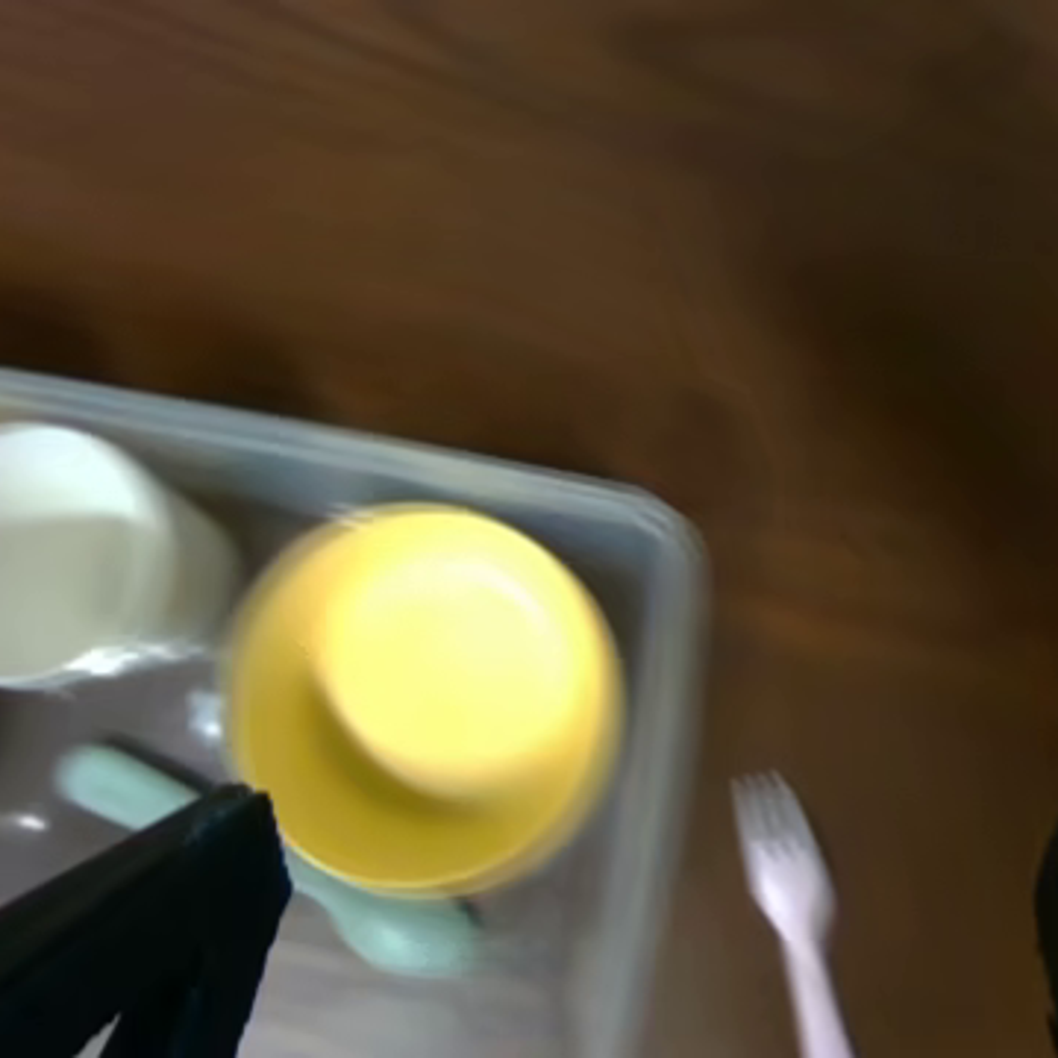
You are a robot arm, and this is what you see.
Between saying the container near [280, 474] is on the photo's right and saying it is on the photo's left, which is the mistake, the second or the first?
The first
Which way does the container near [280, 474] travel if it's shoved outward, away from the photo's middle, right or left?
Left
